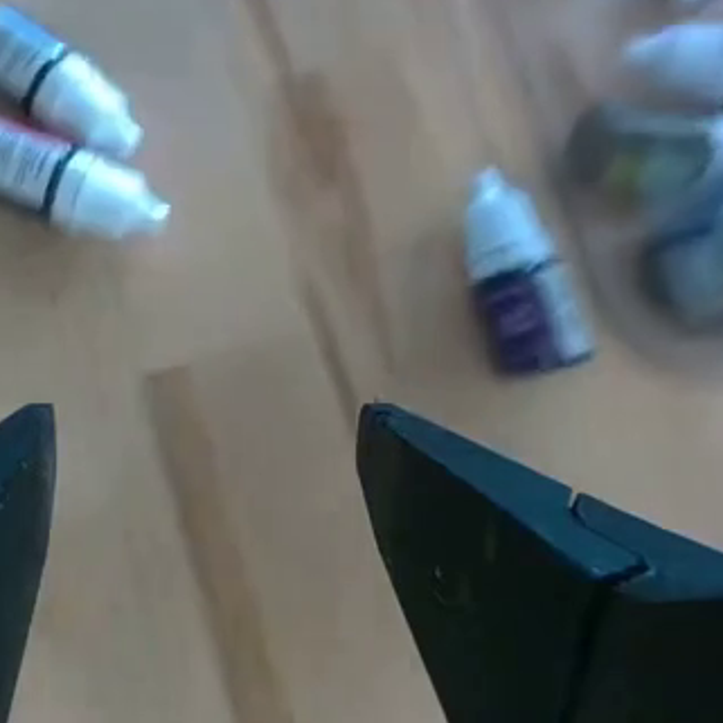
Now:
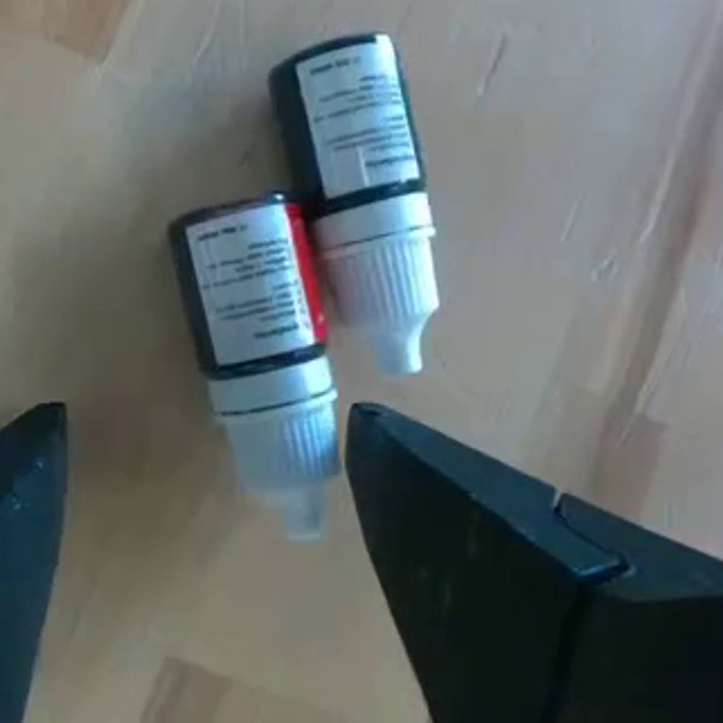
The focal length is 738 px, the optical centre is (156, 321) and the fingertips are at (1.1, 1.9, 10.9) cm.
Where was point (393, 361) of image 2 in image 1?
[114, 144]
